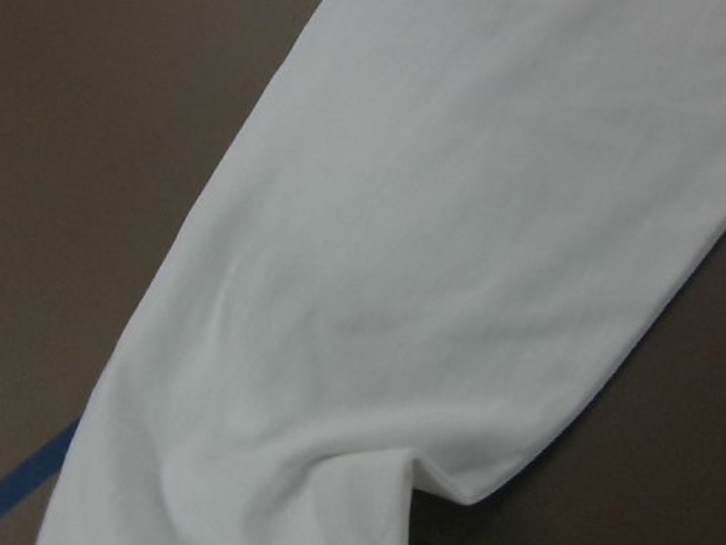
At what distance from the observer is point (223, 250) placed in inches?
9.06

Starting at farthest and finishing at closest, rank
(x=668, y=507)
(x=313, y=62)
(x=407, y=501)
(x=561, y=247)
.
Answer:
(x=313, y=62), (x=561, y=247), (x=668, y=507), (x=407, y=501)

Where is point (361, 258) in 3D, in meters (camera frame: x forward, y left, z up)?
(0.225, 0.001, 0.005)

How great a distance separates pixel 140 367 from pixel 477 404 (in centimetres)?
11.0

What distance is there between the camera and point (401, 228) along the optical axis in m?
0.23

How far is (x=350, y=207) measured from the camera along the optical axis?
232mm

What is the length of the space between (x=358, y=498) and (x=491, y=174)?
0.12m

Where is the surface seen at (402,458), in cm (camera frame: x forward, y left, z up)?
(17.5, -1.0, -4.9)

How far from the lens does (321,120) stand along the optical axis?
0.807 ft

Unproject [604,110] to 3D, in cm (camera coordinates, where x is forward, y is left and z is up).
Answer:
(23.8, -8.5, 5.7)

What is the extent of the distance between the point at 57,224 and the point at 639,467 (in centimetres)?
21.1

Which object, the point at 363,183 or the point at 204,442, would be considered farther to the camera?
the point at 363,183

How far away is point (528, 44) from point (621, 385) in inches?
5.05

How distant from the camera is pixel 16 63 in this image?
0.878ft

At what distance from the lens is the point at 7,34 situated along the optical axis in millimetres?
273

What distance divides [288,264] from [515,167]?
8.5 centimetres

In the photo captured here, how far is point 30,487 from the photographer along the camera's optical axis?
206 mm

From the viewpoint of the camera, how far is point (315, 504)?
7.47 inches

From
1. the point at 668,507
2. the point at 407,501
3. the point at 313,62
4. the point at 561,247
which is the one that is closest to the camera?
the point at 407,501

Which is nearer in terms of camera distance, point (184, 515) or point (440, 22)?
point (184, 515)

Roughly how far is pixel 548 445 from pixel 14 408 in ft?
0.56

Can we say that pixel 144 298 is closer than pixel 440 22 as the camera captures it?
Yes

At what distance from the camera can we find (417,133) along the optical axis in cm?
24.0
